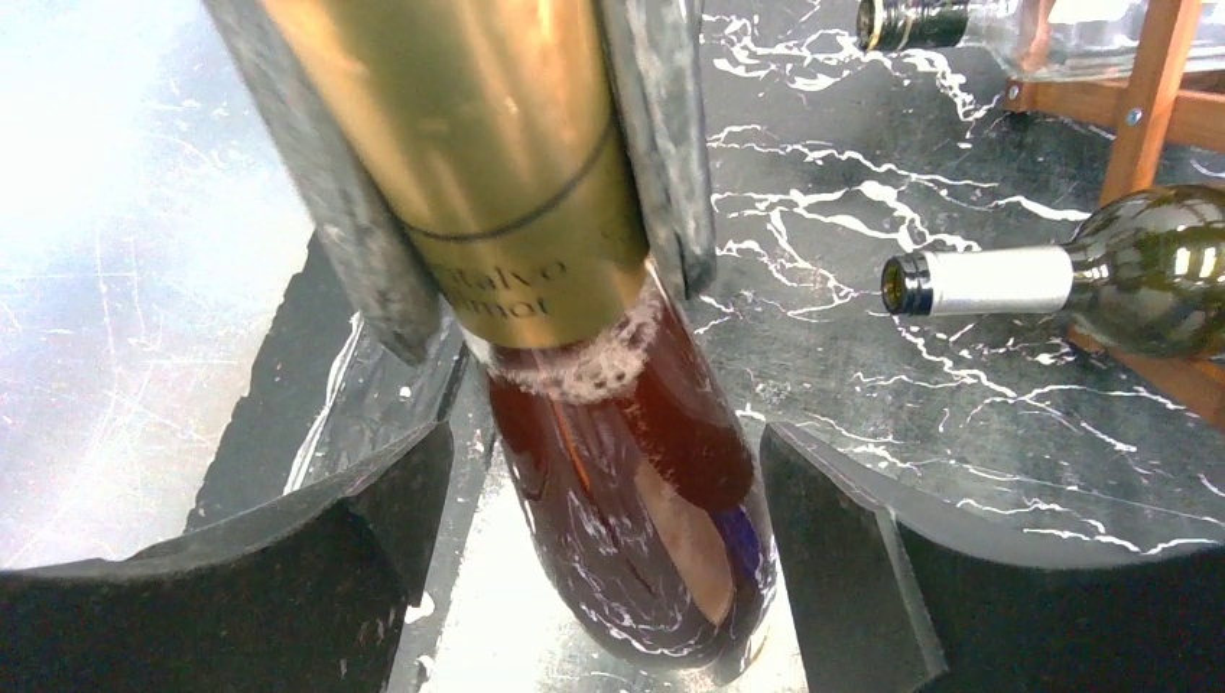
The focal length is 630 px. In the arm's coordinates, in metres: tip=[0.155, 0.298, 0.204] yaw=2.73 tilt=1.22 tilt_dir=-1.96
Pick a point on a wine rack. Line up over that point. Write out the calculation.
Wine rack: at (1163, 107)
Going straight down, the gripper lands at: (605, 432)
Error right in the picture ~ 0.243 m
Error up in the picture ~ 0.162 m
Picture right, in the arm's axes = (cos(yaw), sin(yaw)) = (cos(2.73), sin(2.73)) = (-0.916, 0.400)
Picture up, in the arm's axes = (-sin(yaw), cos(yaw)) = (-0.400, -0.916)
Move = error right * picture right + error up * picture up = 0.243 * (-0.916, 0.400) + 0.162 * (-0.400, -0.916) = (-0.287, -0.051) m
Target = tip + move = (0.155, 0.298) + (-0.287, -0.051) = (-0.132, 0.247) m
Distance to move = sqrt((-0.287)**2 + (-0.051)**2) = 0.291 m
Already lined up (within 0.02 m)? 0.291 >= 0.02, so no
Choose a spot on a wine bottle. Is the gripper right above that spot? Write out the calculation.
Wine bottle: at (465, 87)
Going straight down, the gripper lands at: (605, 432)
Error right in the picture ~ -0.008 m
Error up in the picture ~ 0.010 m
Picture right, in the arm's axes = (cos(yaw), sin(yaw)) = (cos(2.73), sin(2.73)) = (-0.916, 0.400)
Picture up, in the arm's axes = (-sin(yaw), cos(yaw)) = (-0.400, -0.916)
Move = error right * picture right + error up * picture up = -0.008 * (-0.916, 0.400) + 0.010 * (-0.400, -0.916) = (0.003, -0.012) m
Target = tip + move = (0.155, 0.298) + (0.003, -0.012) = (0.158, 0.286) m
Distance to move = sqrt(0.003**2 + (-0.012)**2) = 0.012 m
Lined up (within 0.02 m)? 0.012 < 0.02, so yes
